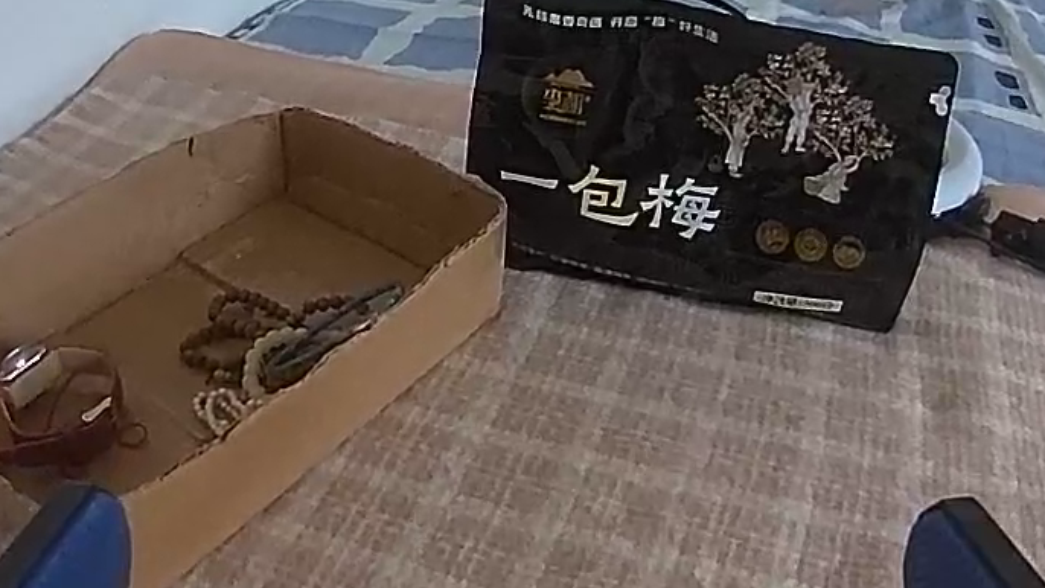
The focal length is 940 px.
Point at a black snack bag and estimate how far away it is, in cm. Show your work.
Position in the image: (712, 174)
Endpoints: (469, 110), (937, 191)
Apparent size = √((937 - 469)² + (191 - 110)²) = 475 px
Real size ≈ 23.9 cm
Distance = focal length × real size / apparent size = 940 × 23.9 / 475 = 47.3 cm
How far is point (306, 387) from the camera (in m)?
0.342
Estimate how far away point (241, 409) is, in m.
0.382
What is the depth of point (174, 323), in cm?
44.6
